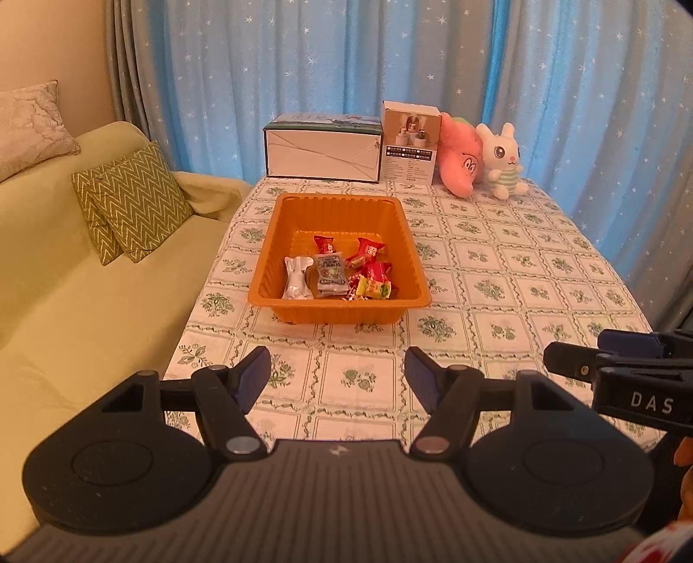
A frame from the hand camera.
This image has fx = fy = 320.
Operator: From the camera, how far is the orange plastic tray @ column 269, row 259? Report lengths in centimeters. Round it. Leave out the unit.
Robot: 43
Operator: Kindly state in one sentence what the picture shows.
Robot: The picture shows a dark gripper in front of a floral-covered table bearing an orange container of wrapped packets, beside a sofa and in front of curtains.
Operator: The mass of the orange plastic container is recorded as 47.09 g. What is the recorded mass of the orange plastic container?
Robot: 47.09 g
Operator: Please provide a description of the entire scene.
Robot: A table with a floral-patterned cover holds an orange plastic container of small wrapped packets, with two boxes and two plush toys toward the back. A pale yellow-green sofa with cushions stands to the left, and blue and grey curtains with star patterns hang behind the table. The dark jaws of a gripper are visible in the foreground.
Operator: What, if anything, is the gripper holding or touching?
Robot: The gripper is not holding anything.
